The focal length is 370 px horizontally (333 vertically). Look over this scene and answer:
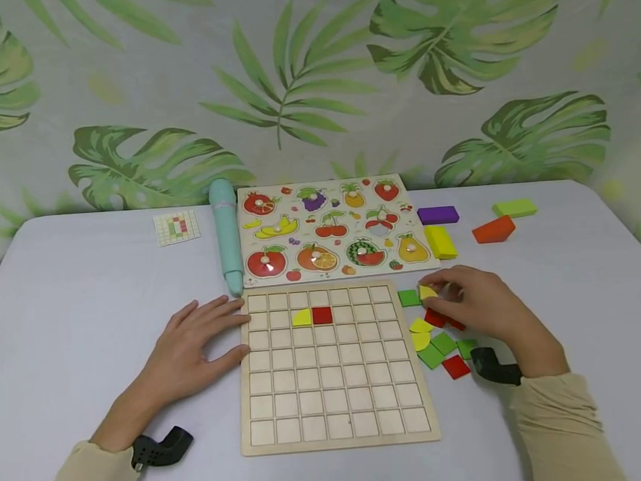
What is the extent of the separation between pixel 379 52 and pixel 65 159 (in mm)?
473

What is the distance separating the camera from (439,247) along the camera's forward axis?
1.891 feet

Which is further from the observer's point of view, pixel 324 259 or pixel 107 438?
pixel 324 259

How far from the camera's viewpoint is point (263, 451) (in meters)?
0.41

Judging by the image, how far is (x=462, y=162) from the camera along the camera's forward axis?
2.151 ft

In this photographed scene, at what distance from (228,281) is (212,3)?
37.4 centimetres

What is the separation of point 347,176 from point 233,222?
0.765 feet

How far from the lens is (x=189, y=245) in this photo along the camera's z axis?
58.5cm

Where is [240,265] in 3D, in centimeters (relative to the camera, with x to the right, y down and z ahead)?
(-11.7, 4.0, 53.8)

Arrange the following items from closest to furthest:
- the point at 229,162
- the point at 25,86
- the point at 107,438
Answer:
the point at 107,438 < the point at 25,86 < the point at 229,162

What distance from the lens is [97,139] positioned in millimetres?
499

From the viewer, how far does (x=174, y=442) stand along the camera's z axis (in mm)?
388

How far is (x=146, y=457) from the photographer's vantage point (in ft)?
1.21

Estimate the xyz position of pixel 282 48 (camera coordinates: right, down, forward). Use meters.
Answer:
(-0.045, -0.255, 0.434)

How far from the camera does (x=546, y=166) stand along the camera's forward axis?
71.8 centimetres

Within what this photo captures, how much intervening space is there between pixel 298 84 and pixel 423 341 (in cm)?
40.7

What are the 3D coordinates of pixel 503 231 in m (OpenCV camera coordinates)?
(0.278, -0.016, 0.599)

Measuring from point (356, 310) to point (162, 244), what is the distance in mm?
324

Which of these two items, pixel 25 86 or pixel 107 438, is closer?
pixel 107 438

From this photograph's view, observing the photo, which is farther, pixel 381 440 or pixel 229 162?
pixel 229 162

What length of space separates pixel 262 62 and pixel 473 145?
368mm

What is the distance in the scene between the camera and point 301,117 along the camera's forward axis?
1.758 ft

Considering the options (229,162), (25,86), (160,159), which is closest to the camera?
(25,86)
